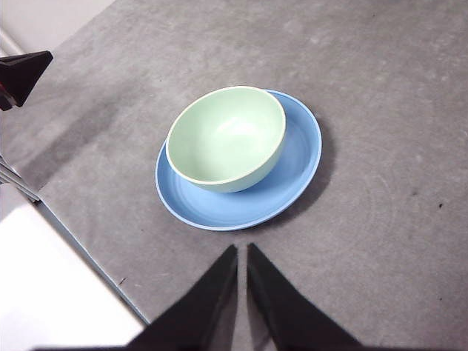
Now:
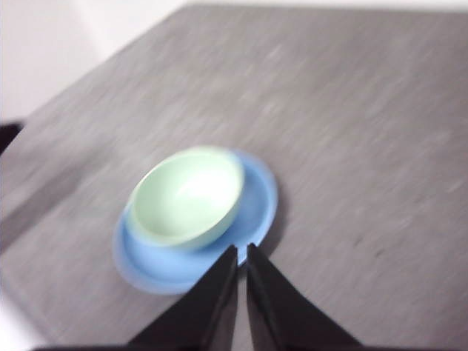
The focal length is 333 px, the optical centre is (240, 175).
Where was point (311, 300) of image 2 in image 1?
[357, 250]
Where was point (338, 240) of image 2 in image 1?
[391, 189]
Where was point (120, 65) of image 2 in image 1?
out of view
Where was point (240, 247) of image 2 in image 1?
[281, 192]
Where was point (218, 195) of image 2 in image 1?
[259, 135]
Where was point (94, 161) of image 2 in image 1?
[128, 95]
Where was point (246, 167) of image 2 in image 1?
[291, 107]
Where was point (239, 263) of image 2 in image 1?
[282, 209]
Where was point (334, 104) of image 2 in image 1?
[395, 35]
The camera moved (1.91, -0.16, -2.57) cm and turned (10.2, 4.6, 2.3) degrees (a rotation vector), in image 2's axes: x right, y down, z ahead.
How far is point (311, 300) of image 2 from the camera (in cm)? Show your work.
In image 1: (357, 250)
Lens distortion: small
With the camera's turn undone = (357, 250) rotated by (-10.2, -4.6, -2.3) degrees = (338, 308)
Disparity in x = 338 − 311 = 27 px
Pixels from centre = 338 − 240 = 98 px
Depth = (focal length × move right − pixels from centre × move ahead) / disparity = (333 × 1.91 − 98 × (-2.57)) / 27 = (636.03 − (-251.86)) / 27 = 887.89 / 27 = 32.9 cm
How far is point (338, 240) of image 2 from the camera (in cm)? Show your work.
In image 1: (391, 189)
Lens distortion: small
With the camera's turn undone = (391, 189) rotated by (-10.2, -4.6, -2.3) degrees = (364, 242)
Disparity in x = 364 − 338 = 26 px
Pixels from centre = 364 − 240 = 124 px
Depth = (focal length × move right − pixels from centre × move ahead) / disparity = (333 × 1.91 − 124 × (-2.57)) / 26 = (636.03 − (-318.68)) / 26 = 954.71 / 26 = 36.7 cm
